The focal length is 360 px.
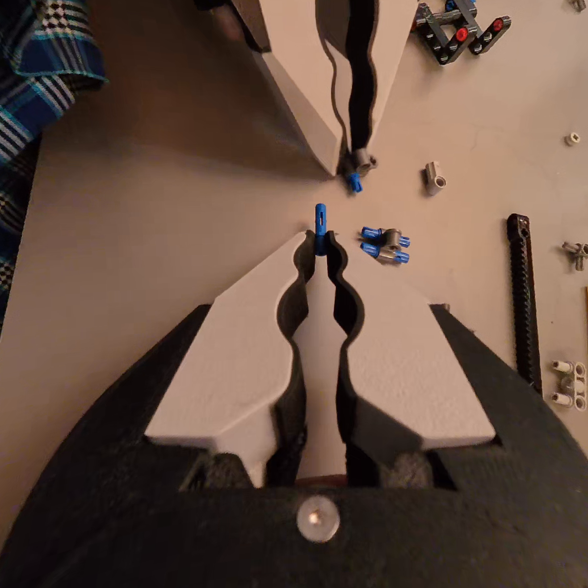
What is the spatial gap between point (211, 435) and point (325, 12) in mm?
177

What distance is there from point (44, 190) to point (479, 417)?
0.162 metres

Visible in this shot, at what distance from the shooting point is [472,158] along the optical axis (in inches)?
7.50

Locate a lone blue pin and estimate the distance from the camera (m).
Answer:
[320,219], 0.148 m

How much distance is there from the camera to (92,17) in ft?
0.519

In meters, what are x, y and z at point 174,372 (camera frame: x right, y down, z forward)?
(-0.024, 0.016, 0.079)

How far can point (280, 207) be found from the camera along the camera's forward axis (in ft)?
0.531

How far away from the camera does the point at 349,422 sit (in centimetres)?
7.6

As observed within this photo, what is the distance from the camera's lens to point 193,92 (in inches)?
6.40

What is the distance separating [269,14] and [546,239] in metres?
0.183

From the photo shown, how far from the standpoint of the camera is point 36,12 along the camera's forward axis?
79mm

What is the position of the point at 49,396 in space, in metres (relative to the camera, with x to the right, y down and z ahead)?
(-0.080, 0.034, 0.132)

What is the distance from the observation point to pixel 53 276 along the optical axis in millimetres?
139

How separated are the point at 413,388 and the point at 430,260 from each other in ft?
0.384

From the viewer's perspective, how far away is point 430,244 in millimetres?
175
